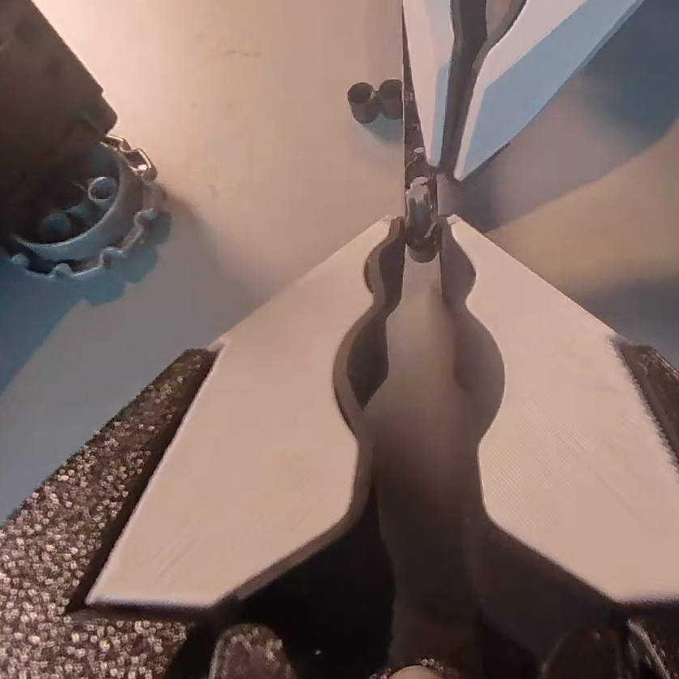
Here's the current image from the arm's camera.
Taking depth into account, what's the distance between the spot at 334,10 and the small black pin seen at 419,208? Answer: Approximately 3.0 inches
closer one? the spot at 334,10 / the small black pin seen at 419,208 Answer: The small black pin seen at 419,208
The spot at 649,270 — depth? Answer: Approximately 5.8 inches
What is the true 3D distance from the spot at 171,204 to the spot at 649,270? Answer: Approximately 4.9 inches
